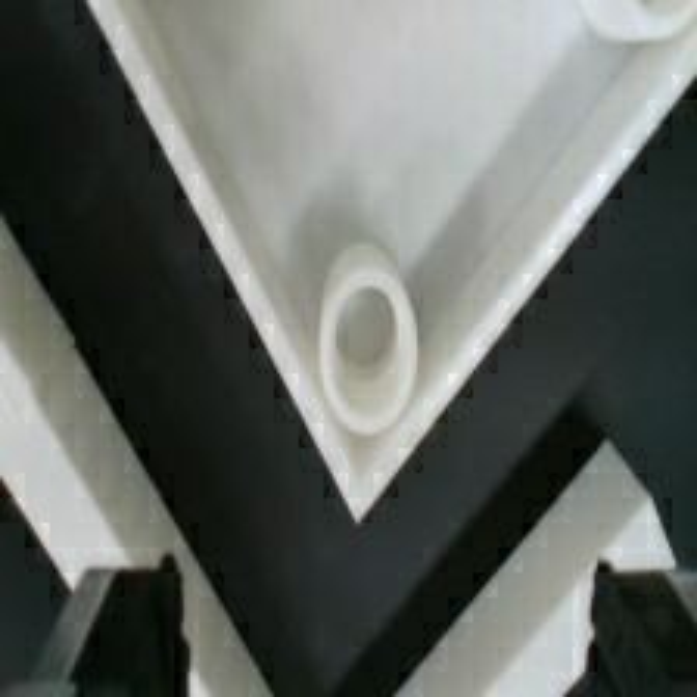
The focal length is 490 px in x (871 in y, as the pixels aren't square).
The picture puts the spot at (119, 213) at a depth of 17 centimetres.
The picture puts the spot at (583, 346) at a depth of 19 centimetres.
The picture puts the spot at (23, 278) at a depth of 17 centimetres.
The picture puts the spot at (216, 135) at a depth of 17 centimetres.
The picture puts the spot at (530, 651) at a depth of 18 centimetres.
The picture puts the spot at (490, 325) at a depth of 15 centimetres.
